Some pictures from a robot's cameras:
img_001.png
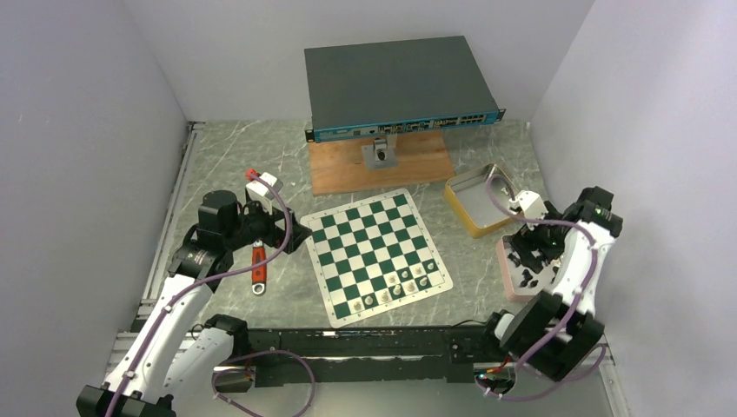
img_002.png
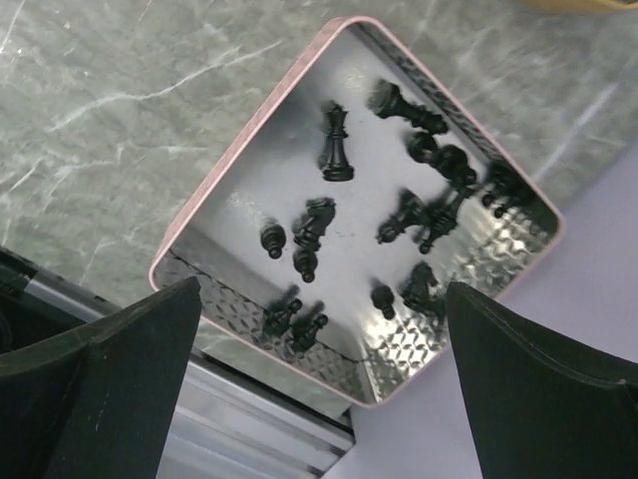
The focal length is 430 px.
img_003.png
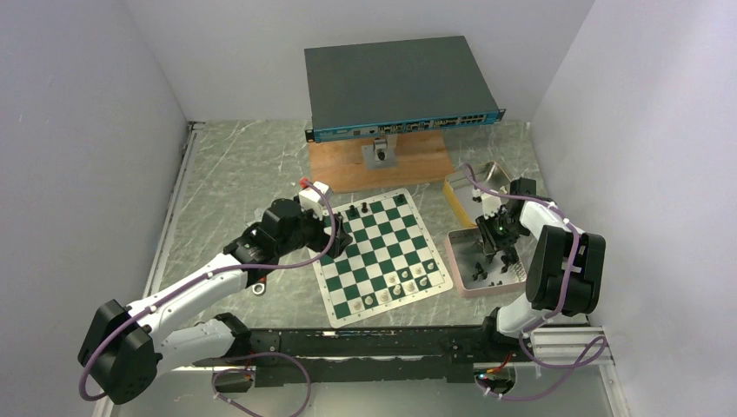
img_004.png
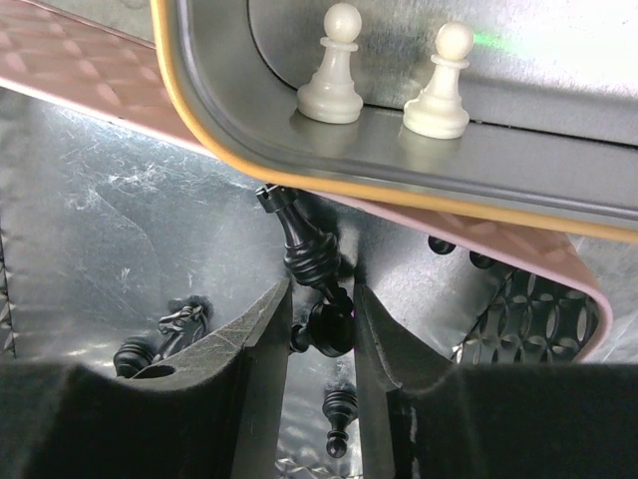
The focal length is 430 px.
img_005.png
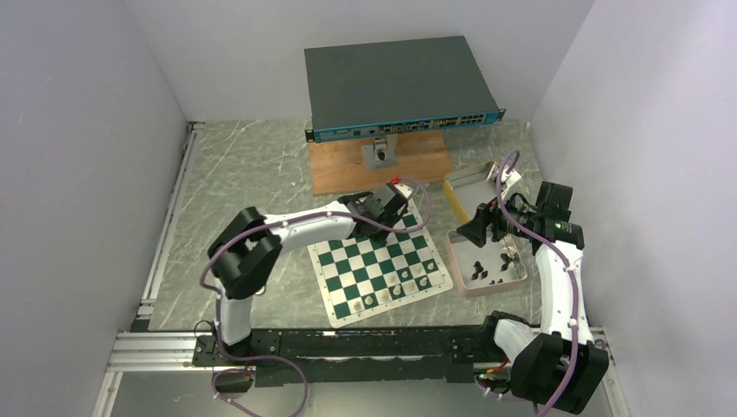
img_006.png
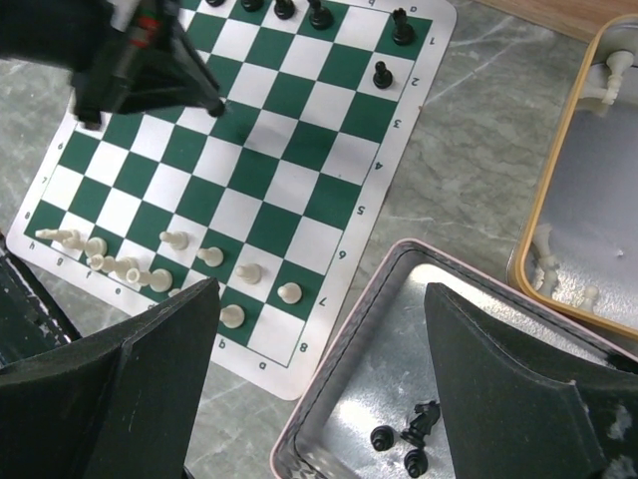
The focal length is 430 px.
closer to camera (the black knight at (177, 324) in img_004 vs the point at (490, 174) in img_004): the point at (490, 174) in img_004
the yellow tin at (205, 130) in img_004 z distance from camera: 7 centimeters
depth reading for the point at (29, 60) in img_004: 9 centimeters
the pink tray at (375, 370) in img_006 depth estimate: 30 centimeters
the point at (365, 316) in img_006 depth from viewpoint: 31 centimeters
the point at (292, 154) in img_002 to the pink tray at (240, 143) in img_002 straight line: 5 centimeters
